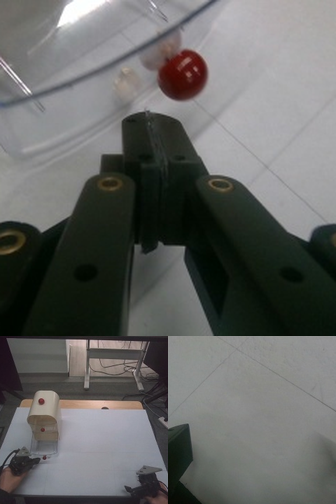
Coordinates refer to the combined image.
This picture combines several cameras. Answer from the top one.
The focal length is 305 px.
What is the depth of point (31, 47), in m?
0.14
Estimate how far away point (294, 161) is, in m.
0.13
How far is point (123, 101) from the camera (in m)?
0.13
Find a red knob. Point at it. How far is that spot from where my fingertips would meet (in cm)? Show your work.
Where the fingertips would meet: at (141, 155), depth ≈ 10.8 cm
Red knob: at (181, 73), depth ≈ 10.0 cm
Ahead = object depth - fingertip depth = 10.0 - 10.8 = -0.8 cm
Right of the fingertips ≈ 1.3 cm
Down from the fingertips ≈ -2.7 cm
Straight-line distance = √(ahead² + right² + down²) = √((-0.8)² + 1.3² + (-2.7)²) = 3.1 cm
